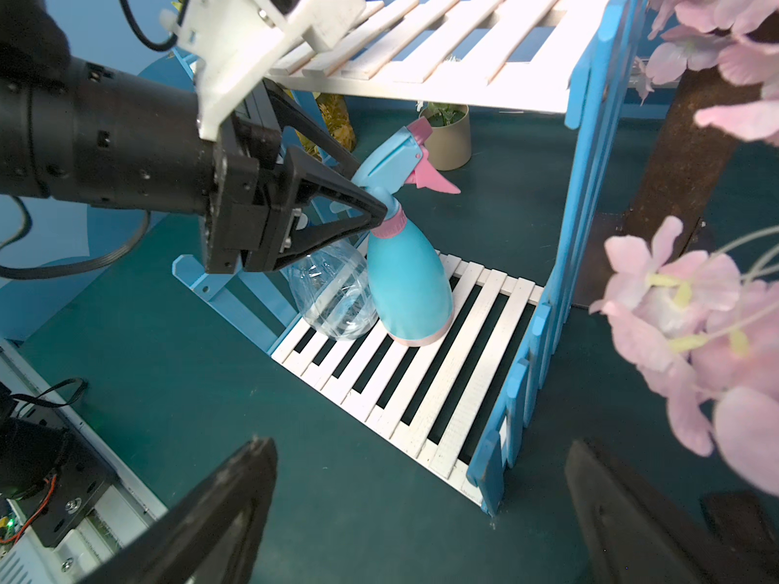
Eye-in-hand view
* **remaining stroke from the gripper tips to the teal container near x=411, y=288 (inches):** 8.3
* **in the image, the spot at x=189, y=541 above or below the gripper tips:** below
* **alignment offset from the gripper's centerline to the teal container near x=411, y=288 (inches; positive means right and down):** -0.1, 2.1
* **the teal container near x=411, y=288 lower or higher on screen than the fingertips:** higher
